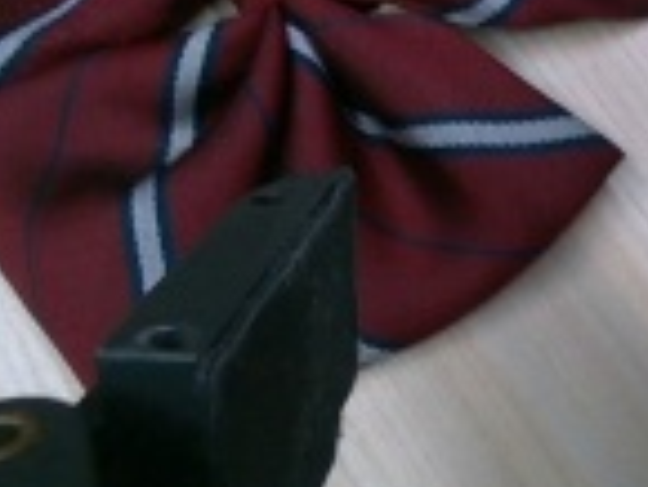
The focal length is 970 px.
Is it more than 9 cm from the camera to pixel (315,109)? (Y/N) Y
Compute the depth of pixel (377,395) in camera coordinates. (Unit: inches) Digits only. 6.2
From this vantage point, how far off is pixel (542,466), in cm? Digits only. 14.8
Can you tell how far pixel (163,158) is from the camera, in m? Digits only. 0.164
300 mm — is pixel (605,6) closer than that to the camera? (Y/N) Y
